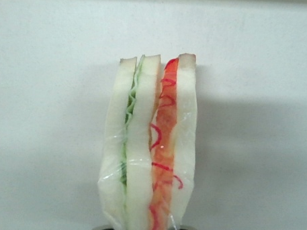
The surface at (304, 131) is how far from the surface at (300, 222)? Reply in plain English.
Answer: 8.8 centimetres or so.
How much is the distance from the cream tray at (298, 135) to the surface at (51, 82)? Reply in plain English.
Answer: Best guess: 20.7 centimetres.
Which lies at the greater depth: the surface at (144, 209) or the cream tray at (298, 135)? Reply in plain English.
Answer: The cream tray at (298, 135), it's more distant.
Based on this photo, what's the distance between the surface at (165, 145) and the surface at (192, 16)? Reply in plain English.
Answer: About 11.7 centimetres apart.
Find the distance between the surface at (300, 222) and the camera. Reply in plain English.
Answer: About 22.6 centimetres.
Is it the case that the surface at (51, 82) is closer to the camera than the surface at (165, 145)?
Answer: No.
How far is the surface at (304, 131) from where the picture was taken? Reply in plain English.
Answer: Around 20.9 centimetres.
